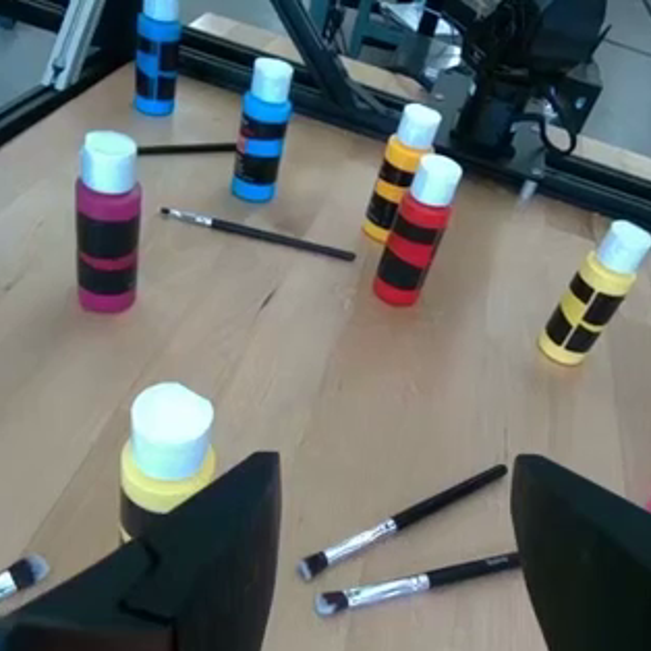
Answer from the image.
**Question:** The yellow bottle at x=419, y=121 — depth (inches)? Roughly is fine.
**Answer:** 18 inches

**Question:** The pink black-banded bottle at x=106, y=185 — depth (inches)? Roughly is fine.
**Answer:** 13 inches

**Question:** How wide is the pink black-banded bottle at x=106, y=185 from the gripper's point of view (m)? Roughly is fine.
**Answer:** 0.03 meters

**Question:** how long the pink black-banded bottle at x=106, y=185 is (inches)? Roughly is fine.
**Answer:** 4 inches

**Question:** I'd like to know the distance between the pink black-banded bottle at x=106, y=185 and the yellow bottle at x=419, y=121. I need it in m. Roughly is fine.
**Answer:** 0.22 meters

